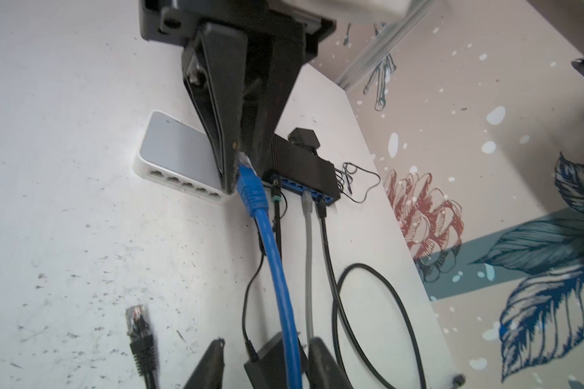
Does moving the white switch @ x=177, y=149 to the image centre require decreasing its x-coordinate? no
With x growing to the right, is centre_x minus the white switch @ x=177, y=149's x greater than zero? yes
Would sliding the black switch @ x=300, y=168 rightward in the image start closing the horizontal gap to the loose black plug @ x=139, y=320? no
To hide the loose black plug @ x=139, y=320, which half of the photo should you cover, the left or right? left
